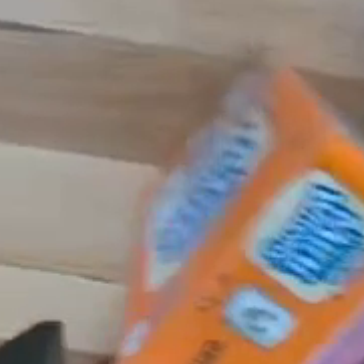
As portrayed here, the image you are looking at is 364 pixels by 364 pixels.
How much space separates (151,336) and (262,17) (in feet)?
0.45

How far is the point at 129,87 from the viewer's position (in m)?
0.24

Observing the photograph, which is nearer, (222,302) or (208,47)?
(222,302)

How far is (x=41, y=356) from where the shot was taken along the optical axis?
92 mm

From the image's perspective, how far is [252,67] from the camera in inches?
9.49

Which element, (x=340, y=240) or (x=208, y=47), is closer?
(x=340, y=240)

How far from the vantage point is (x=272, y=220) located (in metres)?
0.13

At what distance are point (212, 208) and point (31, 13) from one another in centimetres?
11.7

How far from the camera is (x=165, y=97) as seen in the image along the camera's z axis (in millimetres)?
245

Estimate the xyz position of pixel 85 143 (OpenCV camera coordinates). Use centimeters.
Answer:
(-3.7, -1.4, 25.1)

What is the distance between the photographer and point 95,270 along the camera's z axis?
10.53 inches

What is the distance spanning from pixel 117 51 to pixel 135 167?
0.144ft

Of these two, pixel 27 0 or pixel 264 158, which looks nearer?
pixel 264 158

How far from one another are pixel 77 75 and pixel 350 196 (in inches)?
5.52

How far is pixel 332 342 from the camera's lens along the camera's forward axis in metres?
0.14

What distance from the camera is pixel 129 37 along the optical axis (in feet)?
0.78

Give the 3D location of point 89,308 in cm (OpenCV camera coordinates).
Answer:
(-4.0, 5.4, 27.3)
